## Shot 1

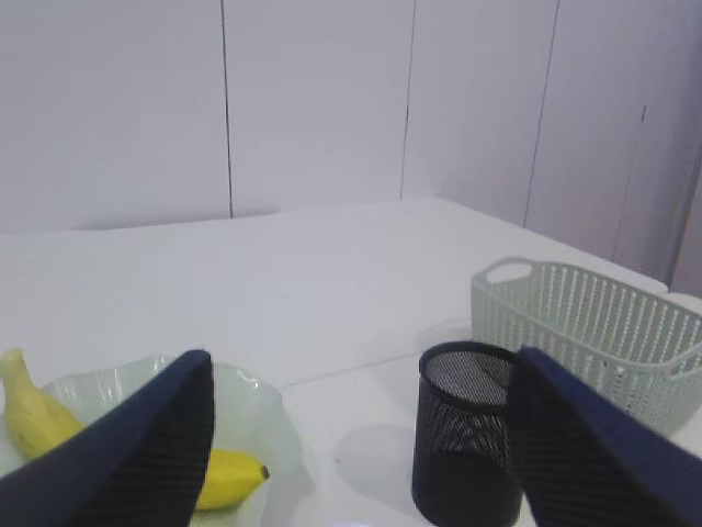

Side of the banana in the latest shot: left.
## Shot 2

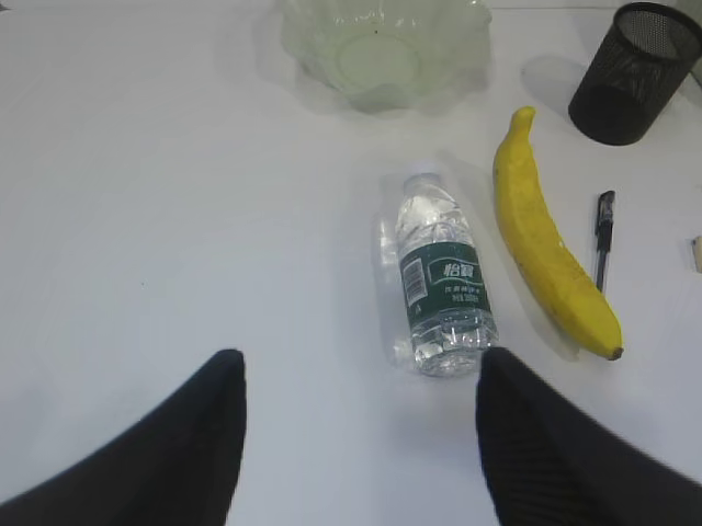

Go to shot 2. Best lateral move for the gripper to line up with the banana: right.
